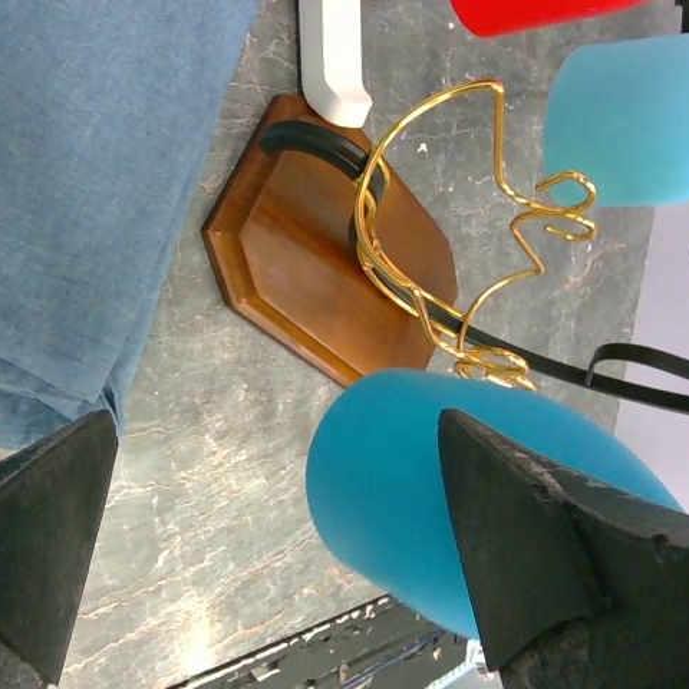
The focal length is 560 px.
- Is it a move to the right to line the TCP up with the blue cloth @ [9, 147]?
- No
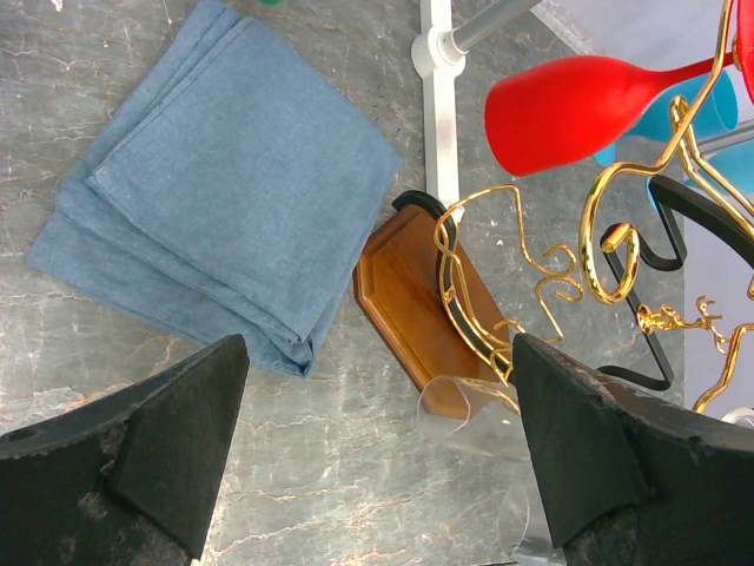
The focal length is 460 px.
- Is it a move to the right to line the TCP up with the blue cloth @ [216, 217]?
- No
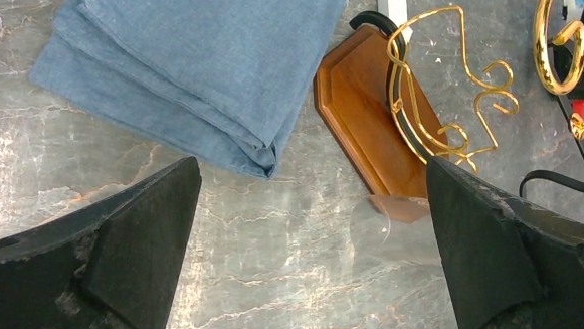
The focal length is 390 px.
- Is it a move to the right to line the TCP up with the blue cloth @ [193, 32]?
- No
